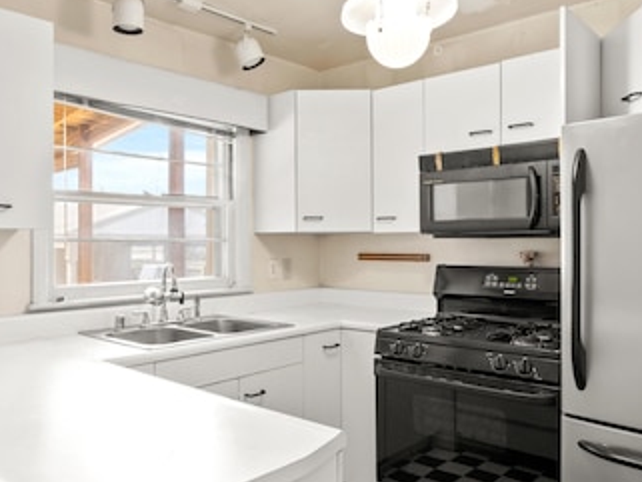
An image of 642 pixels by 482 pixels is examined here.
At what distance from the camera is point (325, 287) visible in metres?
3.73

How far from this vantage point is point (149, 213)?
2.90 m

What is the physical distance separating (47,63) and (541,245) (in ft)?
7.44

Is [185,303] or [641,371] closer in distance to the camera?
[641,371]

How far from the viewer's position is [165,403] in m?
1.34

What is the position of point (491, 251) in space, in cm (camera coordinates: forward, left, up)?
(305, -82, -5)

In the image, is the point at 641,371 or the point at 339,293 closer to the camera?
the point at 641,371

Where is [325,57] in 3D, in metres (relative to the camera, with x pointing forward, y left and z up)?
(3.52, -0.01, 1.07)

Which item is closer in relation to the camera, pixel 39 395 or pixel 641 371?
pixel 39 395

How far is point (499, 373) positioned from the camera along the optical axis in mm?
2231

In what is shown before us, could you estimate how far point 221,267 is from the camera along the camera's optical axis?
10.7 feet

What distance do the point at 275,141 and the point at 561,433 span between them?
1.99m

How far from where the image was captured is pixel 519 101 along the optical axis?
2.73 metres

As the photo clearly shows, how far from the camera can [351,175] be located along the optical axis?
10.5 feet

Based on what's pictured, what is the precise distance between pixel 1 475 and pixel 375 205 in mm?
2487

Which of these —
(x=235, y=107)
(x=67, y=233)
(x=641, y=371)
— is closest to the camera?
(x=641, y=371)

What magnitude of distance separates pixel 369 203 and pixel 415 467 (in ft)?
4.40

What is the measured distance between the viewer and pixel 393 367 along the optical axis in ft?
8.34

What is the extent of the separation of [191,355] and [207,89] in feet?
4.71

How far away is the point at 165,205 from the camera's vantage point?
2.94 meters

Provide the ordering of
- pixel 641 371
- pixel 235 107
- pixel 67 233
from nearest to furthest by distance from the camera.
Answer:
pixel 641 371
pixel 67 233
pixel 235 107

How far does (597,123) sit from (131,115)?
193cm

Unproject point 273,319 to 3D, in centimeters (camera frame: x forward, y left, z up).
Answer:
(297, 25, -39)
